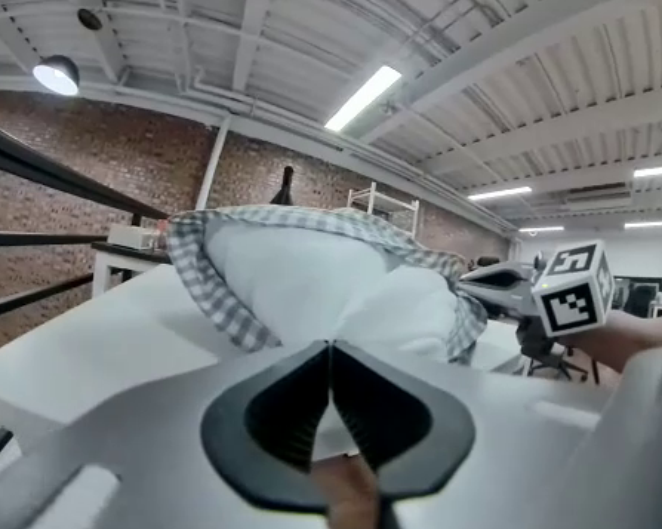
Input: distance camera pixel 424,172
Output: It's about 356.0 centimeters away.
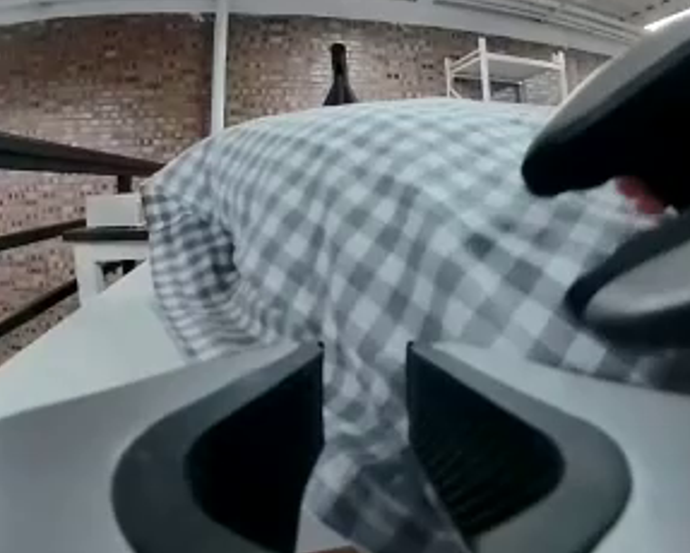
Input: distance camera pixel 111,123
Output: It's about 259.4 centimeters away.
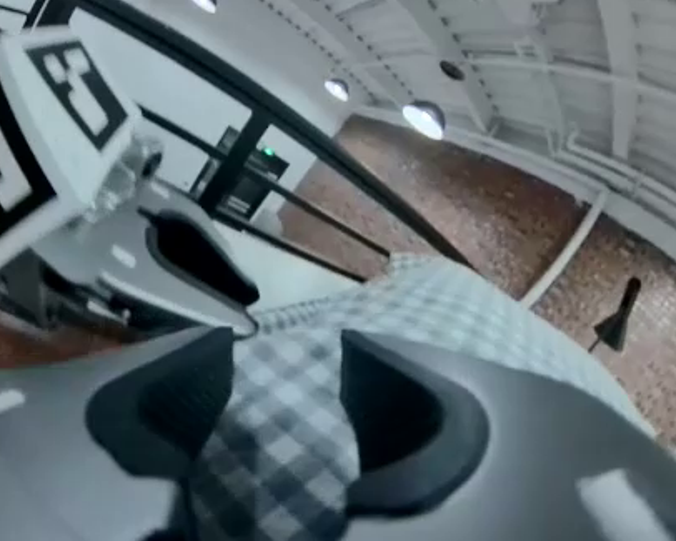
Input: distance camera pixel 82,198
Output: It's about 5.2 centimeters away.
